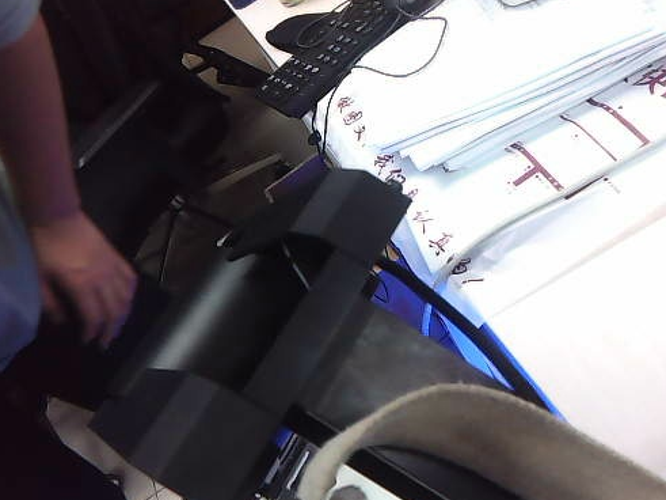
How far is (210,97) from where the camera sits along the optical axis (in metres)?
1.546

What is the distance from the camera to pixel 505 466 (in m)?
0.142

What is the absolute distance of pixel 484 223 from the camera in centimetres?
60.4

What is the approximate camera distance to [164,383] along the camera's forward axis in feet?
0.483

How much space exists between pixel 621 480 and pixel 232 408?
9.2 centimetres

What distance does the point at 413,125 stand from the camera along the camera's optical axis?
64.7cm

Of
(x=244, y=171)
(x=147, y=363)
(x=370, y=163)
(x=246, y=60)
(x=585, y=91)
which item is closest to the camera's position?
(x=147, y=363)

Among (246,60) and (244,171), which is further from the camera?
(246,60)

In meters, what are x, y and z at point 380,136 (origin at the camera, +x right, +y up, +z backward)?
(0.051, 0.121, -0.659)

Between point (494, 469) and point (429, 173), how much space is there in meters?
0.538

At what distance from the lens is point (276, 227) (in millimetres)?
169

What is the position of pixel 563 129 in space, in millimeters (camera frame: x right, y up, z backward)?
(234, 122, -619)

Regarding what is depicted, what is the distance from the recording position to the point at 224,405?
13.1 cm

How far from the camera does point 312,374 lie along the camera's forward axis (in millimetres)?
140

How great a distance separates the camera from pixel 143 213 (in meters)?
1.451

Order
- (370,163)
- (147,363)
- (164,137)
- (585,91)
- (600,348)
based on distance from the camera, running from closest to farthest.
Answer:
1. (147,363)
2. (600,348)
3. (585,91)
4. (370,163)
5. (164,137)

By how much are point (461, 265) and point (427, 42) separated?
0.277 m

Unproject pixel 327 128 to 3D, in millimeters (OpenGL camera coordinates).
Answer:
(-7, 156, -799)

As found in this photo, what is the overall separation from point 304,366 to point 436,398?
0.030 metres

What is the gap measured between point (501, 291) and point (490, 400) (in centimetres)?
45.7

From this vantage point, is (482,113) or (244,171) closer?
(482,113)

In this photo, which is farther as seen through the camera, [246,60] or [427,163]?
[246,60]

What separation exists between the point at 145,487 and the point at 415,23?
129.1cm
